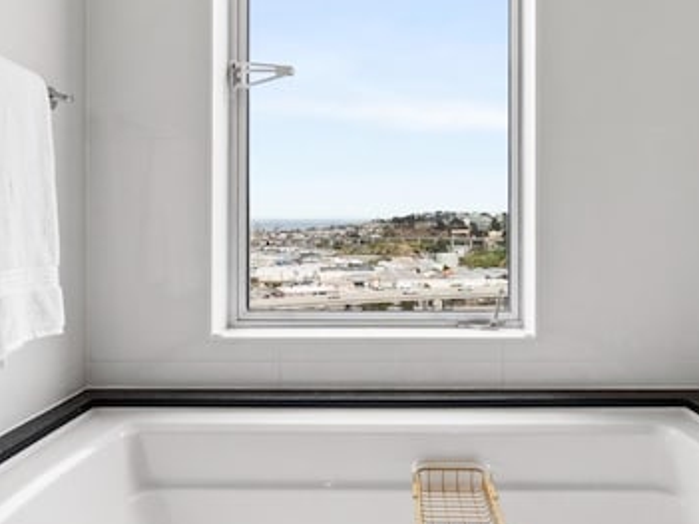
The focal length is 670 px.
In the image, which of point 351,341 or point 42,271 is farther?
point 351,341

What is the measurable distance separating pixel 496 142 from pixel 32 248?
118 cm

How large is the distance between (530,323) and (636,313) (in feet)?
0.85

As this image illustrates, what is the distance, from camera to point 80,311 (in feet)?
5.53

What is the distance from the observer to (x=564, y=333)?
1.66m

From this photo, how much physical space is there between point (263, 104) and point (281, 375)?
0.73m

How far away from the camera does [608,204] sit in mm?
1627

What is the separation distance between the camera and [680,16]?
158 cm

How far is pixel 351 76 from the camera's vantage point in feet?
5.95

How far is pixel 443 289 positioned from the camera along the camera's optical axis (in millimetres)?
1880

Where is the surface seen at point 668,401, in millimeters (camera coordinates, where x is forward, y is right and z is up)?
(1589, 764, -331)

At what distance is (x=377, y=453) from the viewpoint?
150 centimetres

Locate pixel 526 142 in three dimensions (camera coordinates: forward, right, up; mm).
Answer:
(1704, 465, 314)

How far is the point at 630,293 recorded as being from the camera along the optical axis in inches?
64.5

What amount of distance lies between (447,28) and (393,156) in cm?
38

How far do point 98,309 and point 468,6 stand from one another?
4.15 feet

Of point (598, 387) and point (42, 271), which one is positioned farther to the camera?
point (598, 387)

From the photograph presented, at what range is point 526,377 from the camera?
5.48 ft

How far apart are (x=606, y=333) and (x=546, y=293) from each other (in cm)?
18

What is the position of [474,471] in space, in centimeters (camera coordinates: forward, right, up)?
(147, 27, -45)

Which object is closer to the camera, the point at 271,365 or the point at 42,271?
the point at 42,271
